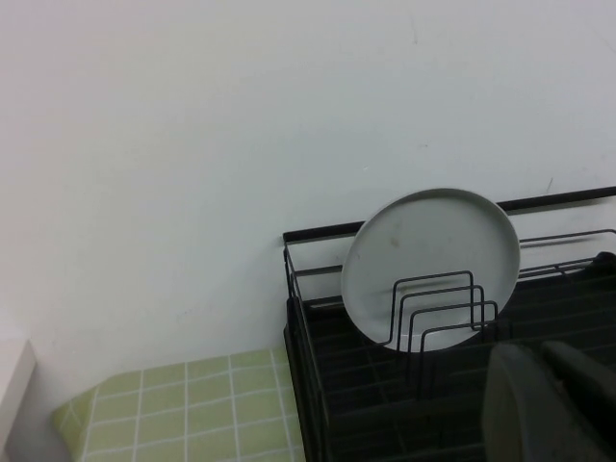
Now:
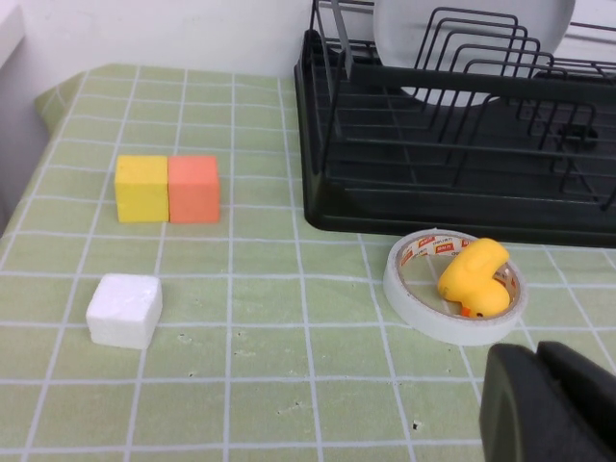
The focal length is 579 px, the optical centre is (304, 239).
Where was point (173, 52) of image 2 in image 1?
[171, 349]
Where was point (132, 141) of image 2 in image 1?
out of view
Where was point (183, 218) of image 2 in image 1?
out of view
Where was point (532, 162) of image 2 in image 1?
hidden
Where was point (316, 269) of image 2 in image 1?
out of view
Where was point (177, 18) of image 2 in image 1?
[170, 323]
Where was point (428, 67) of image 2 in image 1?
[403, 321]
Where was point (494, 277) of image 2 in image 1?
out of view
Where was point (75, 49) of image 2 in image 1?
[83, 368]
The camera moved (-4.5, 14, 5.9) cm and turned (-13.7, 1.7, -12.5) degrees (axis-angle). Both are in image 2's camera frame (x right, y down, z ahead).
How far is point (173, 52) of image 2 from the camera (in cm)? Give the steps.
Same point in image 1: (171, 349)
Lens distortion: small
Corrected for the turn = (171, 349) rotated by (13.7, -1.7, 12.5) degrees = (149, 178)
Shift in y = 178 - 52 = 126 px
Pixels from centre = 178 - 239 = -61 px
Depth = (focal length * move down - pixels from centre * move ahead) / shift = (579 * 14 - (-61) * 5.9) / 126 = (8106 - (-359.9)) / 126 = 8465.9 / 126 = 67.2 cm
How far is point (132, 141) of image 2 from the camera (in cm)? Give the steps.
Same point in image 1: out of view, so can't triangulate
Depth by eye ~ 54.9 cm
